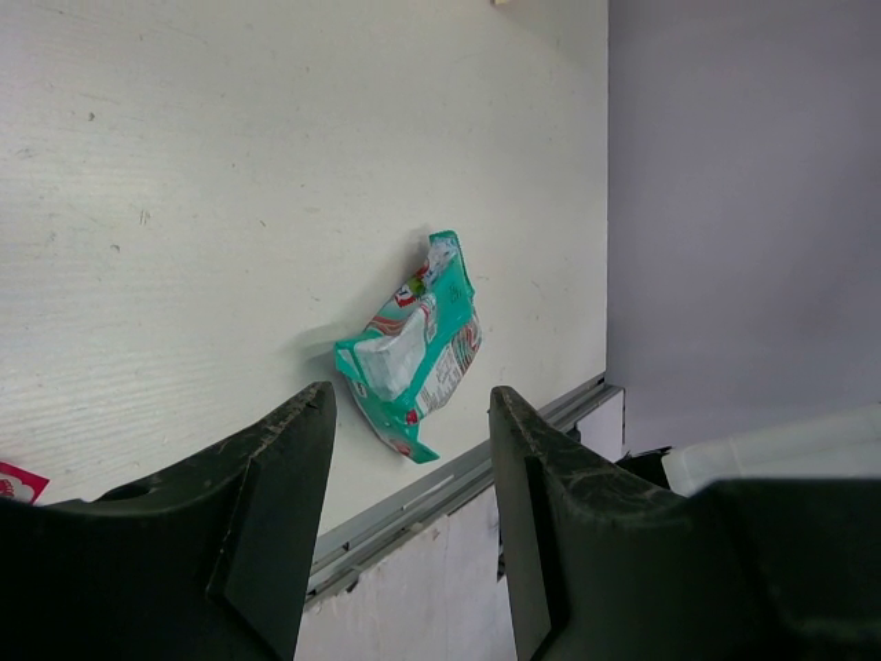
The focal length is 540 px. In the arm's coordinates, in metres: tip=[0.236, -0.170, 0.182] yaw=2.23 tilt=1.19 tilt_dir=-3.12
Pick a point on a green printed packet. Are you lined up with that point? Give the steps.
Green printed packet: pixel (405, 365)
Where the gripper would land if it went straight down: (117, 365)
Offset right in the image ≈ 0.168 m
Offset up in the image ≈ -0.011 m
Image right, in the arm's axes = (cos(yaw), sin(yaw)) = (cos(2.23), sin(2.23)) = (-0.612, 0.790)
Image up, in the arm's axes = (-sin(yaw), cos(yaw)) = (-0.790, -0.612)
Move = offset right * image right + offset up * image up = 0.168 * (-0.612, 0.790) + (-0.011) * (-0.790, -0.612) = (-0.094, 0.139) m
Goal = tip + move = (0.236, -0.170) + (-0.094, 0.139) = (0.142, -0.031) m
Distance to move = sqrt((-0.094)^2 + 0.139^2) = 0.168 m
Lined up (within 0.02 m)? 0.168 >= 0.02, so no
